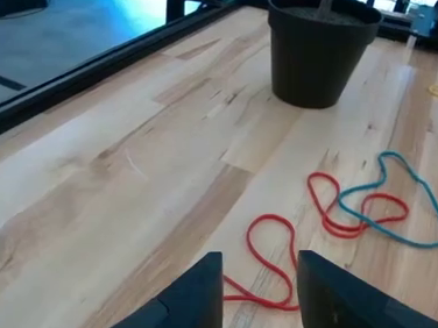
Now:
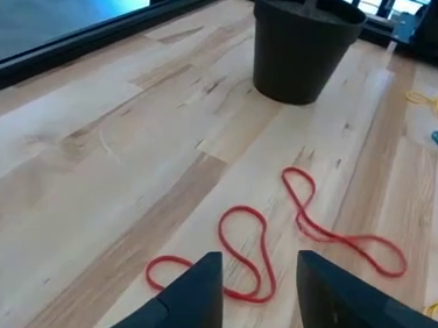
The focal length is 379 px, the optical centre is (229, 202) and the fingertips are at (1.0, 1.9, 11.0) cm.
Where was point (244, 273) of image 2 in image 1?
[276, 281]
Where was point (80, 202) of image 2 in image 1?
[112, 221]
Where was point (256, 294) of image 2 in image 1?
[289, 302]
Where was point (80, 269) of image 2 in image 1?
[115, 285]
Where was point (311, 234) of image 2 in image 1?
[341, 238]
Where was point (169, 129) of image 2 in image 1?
[192, 143]
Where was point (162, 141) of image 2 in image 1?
[186, 155]
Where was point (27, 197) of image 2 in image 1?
[61, 218]
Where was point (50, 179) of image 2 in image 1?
[82, 200]
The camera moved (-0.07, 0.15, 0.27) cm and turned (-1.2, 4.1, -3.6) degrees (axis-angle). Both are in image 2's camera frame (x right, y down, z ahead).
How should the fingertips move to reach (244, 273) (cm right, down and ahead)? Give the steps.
Same point in image 1: (276, 281)
Lens distortion: small
Without the rotation = (276, 281) rotated by (1.2, -4.1, 3.6) degrees = (244, 274)
Disparity in y = 274 - 273 = 1 px, too small to triangulate
Depth: about 25.2 cm
Right of the camera = (x - centre x) * depth / focal length = (244 - 229) * 25.2 / 379 = 1.0 cm
Down from the camera = (y - centre y) * depth / focal length = (273 - 202) * 25.2 / 379 = 4.7 cm
Offset = (right, down, depth) - fingertips = (1.0, 4.7, 25.2) - (1.0, 1.9, 11.0) = (0.0, 2.8, 14.2) cm
If I closed now, would that point be between the fingertips? no
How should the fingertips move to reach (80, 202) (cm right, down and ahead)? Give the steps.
Same point in image 1: (112, 221)
Lens distortion: small
Without the rotation = (112, 221) rotated by (1.2, -4.1, 3.6) degrees = (81, 205)
Disparity in y = 205 - 202 = 3 px, too small to triangulate
Depth: about 27.0 cm
Right of the camera = (x - centre x) * depth / focal length = (80 - 229) * 27.0 / 379 = -10.6 cm
Down from the camera = (y - centre y) * depth / focal length = (202 - 202) * 27.0 / 379 = 0.0 cm
Offset = (right, down, depth) - fingertips = (-10.6, 0.0, 27.0) - (1.0, 1.9, 11.0) = (-11.6, -1.9, 16.0) cm
If I closed now, would that point be between the fingertips? no
